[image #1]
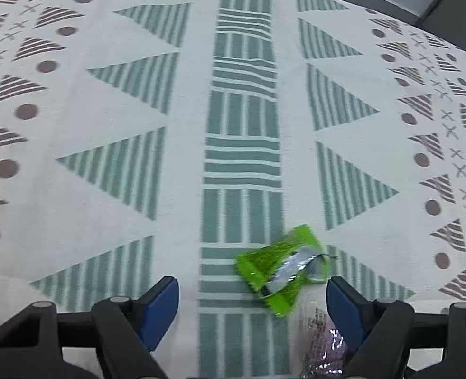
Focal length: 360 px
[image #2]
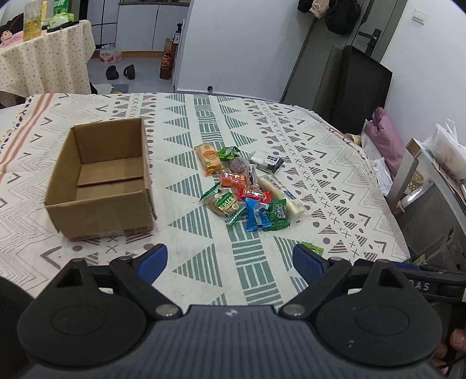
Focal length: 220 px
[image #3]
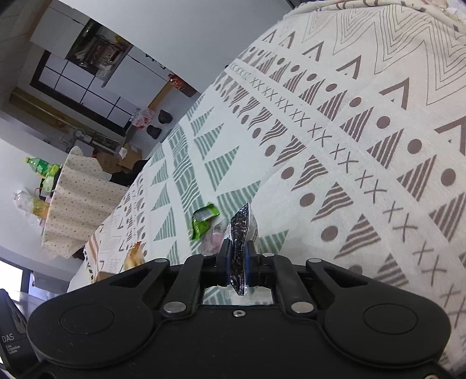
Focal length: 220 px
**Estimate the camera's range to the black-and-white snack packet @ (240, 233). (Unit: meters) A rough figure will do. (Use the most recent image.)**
0.13

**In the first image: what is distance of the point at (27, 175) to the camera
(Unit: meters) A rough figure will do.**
0.20

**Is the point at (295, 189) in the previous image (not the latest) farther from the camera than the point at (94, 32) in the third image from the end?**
Yes

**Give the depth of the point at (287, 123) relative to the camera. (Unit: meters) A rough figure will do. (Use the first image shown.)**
0.27

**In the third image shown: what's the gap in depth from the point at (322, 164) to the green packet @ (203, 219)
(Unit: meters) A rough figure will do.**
0.07

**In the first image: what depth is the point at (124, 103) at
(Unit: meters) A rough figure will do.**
0.25

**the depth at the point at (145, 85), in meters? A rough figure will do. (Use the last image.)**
2.20

